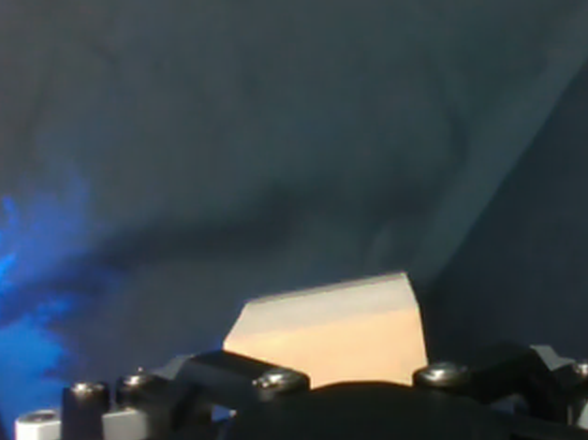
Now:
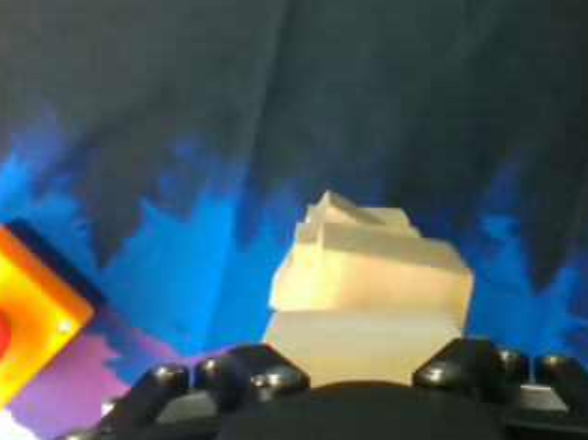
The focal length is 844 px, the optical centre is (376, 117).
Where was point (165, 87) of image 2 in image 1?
[277, 218]
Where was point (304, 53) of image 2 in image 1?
[517, 249]
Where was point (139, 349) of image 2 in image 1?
out of view
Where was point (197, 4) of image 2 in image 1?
[380, 108]
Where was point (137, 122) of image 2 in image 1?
[210, 258]
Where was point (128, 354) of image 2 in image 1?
out of view
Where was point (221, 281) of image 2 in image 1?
out of view
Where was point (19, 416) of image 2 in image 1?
out of view
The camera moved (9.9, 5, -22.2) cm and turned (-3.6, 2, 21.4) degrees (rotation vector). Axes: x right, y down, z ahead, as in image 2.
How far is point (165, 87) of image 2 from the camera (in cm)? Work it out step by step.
In image 1: (277, 218)
Lens distortion: small
Corrected for the turn = (277, 218) rotated by (3.6, -2, -21.4) degrees = (282, 200)
Shift in x = 282 - 165 = 117 px
Pixels from centre = 282 - 376 = -94 px
Depth = (focal length · move right - pixels from centre · move ahead) / shift = (844 · 9.9 - (-94) · (-22.2)) / 117 = (8355.6 - 2086.8) / 117 = 6268.8 / 117 = 53.6 cm
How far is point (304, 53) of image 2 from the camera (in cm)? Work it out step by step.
In image 1: (517, 249)
Lens distortion: small
Corrected for the turn = (517, 249) rotated by (3.6, -2, -21.4) degrees = (515, 141)
Shift in x = 515 - 304 = 211 px
Pixels from centre = 515 - 376 = 139 px
Depth = (focal length · move right - pixels from centre · move ahead) / shift = (844 · 9.9 - 139 · (-22.2)) / 211 = (8355.6 - (-3085.8)) / 211 = 11441.4 / 211 = 54.2 cm
